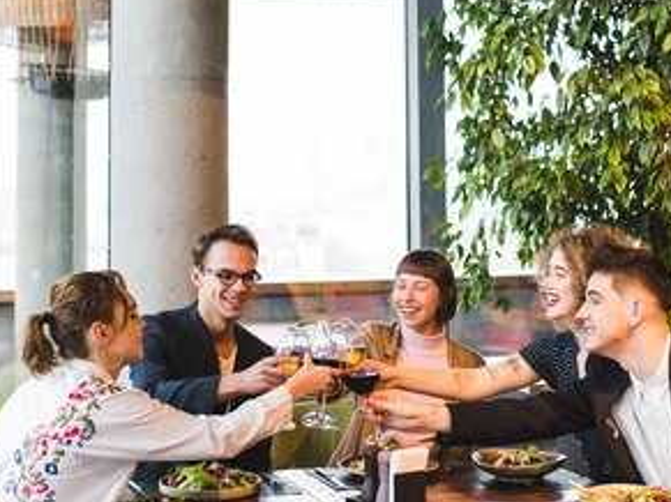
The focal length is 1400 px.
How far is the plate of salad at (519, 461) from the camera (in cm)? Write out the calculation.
Edges: (473, 462), (567, 457)
Physical size ≈ 23.2 cm
Size in the image = √((567 − 473)² + (462 − 457)²) = 94 px
Distance = focal length × physical size ÷ size in the image = 1400 × 23.2 ÷ 94 = 345.5 cm
